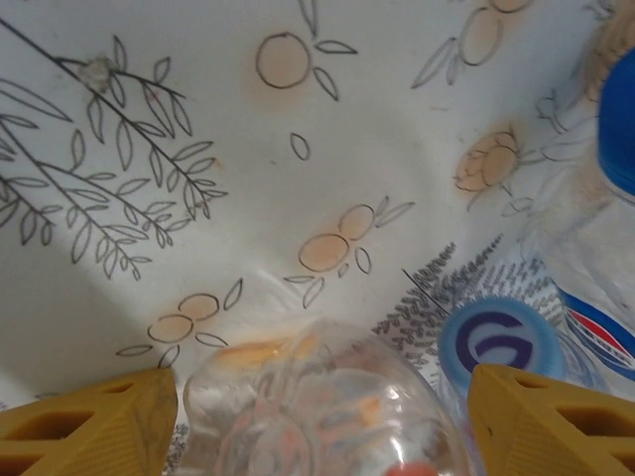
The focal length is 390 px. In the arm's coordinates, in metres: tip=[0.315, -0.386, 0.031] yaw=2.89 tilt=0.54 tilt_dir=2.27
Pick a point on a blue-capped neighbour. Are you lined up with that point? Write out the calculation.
Blue-capped neighbour: at (493, 342)
Spot straight below the gripper: (295, 335)
Offset right in the image ≈ 0.049 m
Offset up in the image ≈ -0.006 m
Image right, in the arm's axes = (cos(yaw), sin(yaw)) = (cos(2.89), sin(2.89)) = (-0.969, 0.249)
Image up, in the arm's axes = (-sin(yaw), cos(yaw)) = (-0.249, -0.969)
Move = offset right × image right + offset up × image up = 0.049 × (-0.969, 0.249) + (-0.006) × (-0.249, -0.969) = (-0.046, 0.018) m
New position = tip + move = (0.315, -0.386) + (-0.046, 0.018) = (0.269, -0.368) m
Distance to move = √((-0.046)² + 0.018²) = 0.049 m
Lined up (within 0.02 m)? 0.049 ≥ 0.02, so no
